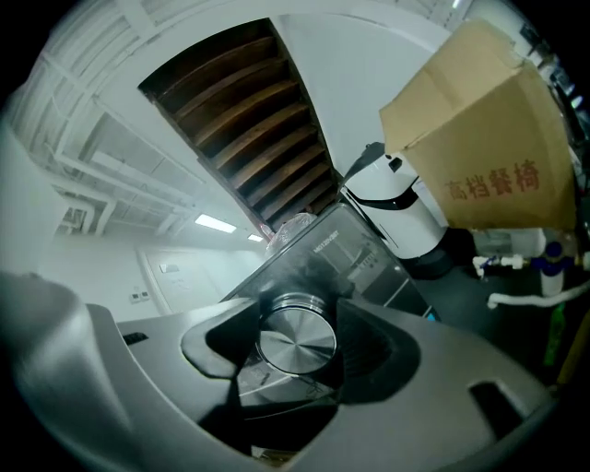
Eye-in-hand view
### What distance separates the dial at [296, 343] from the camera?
77 mm.

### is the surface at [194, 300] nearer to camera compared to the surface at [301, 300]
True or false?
False.

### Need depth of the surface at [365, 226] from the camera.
109 mm.

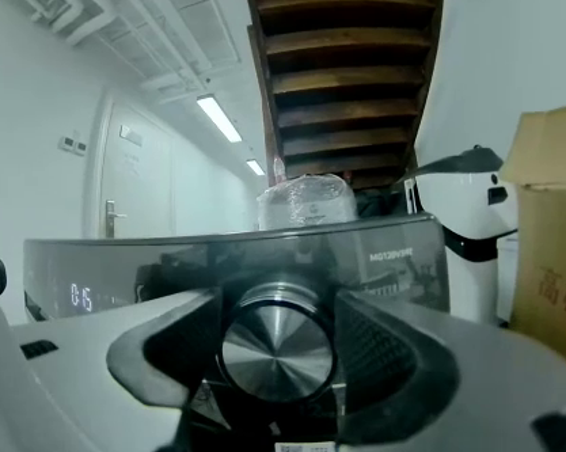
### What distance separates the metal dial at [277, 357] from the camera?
90 mm.

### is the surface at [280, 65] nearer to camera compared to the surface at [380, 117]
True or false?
True.

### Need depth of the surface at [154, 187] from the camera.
1810 mm.

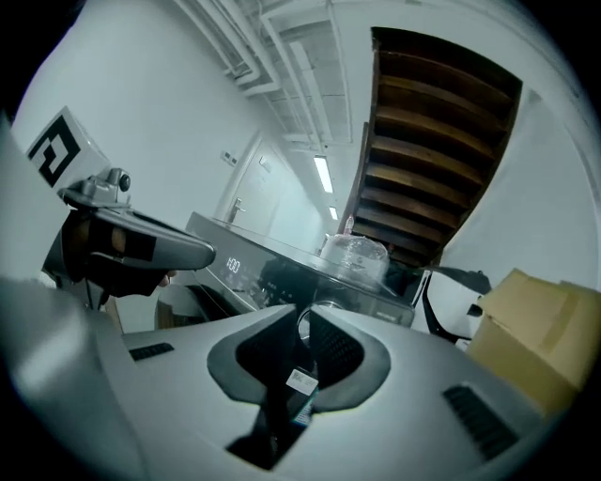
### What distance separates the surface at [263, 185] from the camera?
1946 mm.

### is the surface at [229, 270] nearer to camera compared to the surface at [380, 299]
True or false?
False.

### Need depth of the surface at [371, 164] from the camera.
1235 mm.

